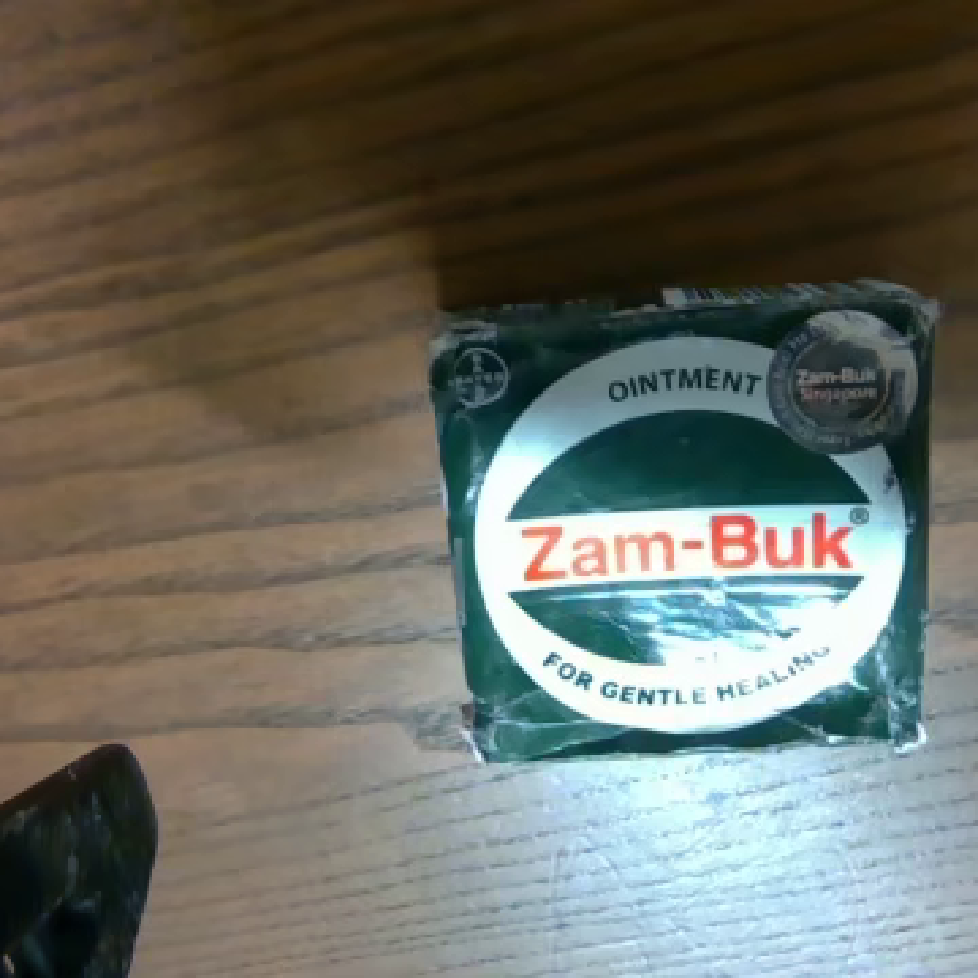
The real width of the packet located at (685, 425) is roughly 62mm.
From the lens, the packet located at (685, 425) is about 111mm away.
